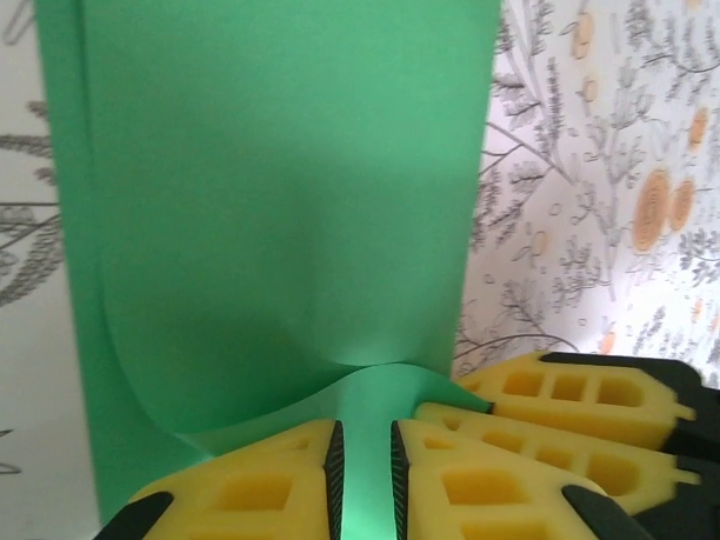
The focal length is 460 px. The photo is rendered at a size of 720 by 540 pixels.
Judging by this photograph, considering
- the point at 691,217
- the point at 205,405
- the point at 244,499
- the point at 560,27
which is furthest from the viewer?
the point at 691,217

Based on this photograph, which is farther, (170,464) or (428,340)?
(428,340)

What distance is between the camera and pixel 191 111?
0.254 feet

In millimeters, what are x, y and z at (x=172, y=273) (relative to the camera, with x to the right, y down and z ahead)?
(-34, 1, 82)

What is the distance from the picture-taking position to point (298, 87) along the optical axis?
0.09 m

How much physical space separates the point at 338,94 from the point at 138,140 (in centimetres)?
4.1

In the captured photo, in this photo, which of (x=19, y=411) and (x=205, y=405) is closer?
(x=19, y=411)

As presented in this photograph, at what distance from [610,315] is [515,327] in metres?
0.08

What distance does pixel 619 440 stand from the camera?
4.28 inches

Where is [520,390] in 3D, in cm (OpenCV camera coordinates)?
(4.6, 3.5, 13.2)

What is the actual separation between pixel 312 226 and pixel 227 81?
0.106 feet

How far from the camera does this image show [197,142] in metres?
0.08

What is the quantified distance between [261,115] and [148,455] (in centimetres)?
6.8

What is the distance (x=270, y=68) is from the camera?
84 mm

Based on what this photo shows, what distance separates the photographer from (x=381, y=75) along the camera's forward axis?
0.328 feet

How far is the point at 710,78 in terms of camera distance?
8.78 inches

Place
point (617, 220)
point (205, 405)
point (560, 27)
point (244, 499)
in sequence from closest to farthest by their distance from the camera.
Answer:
point (244, 499) < point (205, 405) < point (560, 27) < point (617, 220)

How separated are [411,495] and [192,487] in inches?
1.22

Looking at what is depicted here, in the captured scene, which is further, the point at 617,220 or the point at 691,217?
the point at 691,217

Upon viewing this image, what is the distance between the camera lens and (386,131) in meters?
0.10

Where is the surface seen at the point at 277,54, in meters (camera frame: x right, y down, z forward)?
(-0.015, -0.040, 0.084)

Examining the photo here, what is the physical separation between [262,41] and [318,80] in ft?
0.04

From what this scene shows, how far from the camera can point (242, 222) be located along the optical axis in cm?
8.8
